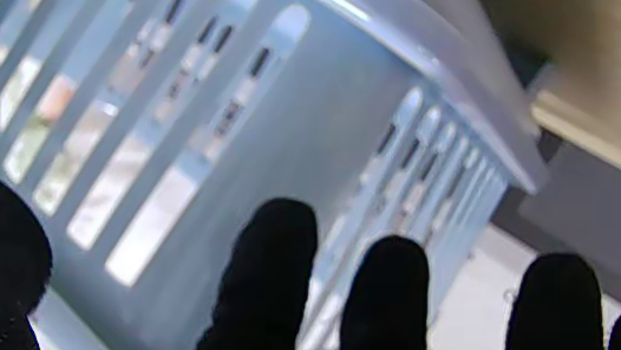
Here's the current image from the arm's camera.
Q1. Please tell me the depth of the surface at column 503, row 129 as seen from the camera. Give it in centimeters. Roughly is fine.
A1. In camera coordinates, the surface at column 503, row 129 has a depth of 26 centimeters.

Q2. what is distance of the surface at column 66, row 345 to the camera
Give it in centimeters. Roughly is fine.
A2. The surface at column 66, row 345 appears at a camera distance of 18 centimeters.

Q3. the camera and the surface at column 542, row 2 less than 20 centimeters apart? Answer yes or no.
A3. No

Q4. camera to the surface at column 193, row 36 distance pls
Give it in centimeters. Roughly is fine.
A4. The camera sees the surface at column 193, row 36 at a depth of 21 centimeters.

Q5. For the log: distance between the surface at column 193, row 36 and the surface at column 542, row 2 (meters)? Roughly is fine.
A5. The distance from the surface at column 193, row 36 to the surface at column 542, row 2 is 0.17 meters.

